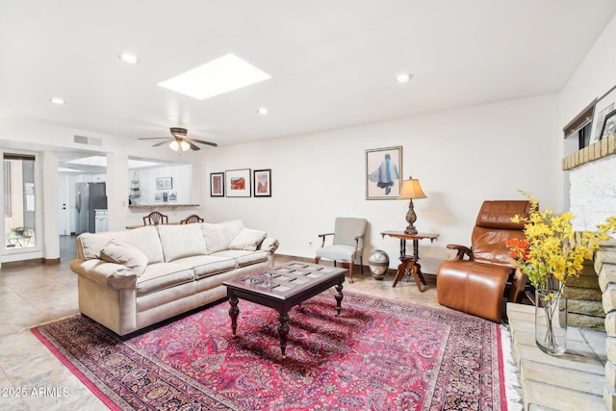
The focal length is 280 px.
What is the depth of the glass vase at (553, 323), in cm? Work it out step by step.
Edges: (551, 290), (551, 355)
Real span ≈ 34.6 cm
Span in pixels = 355 - 290 = 65 px
Distance = focal length * real span / span in pixels = 280 * 34.6 / 65 = 149.0 cm
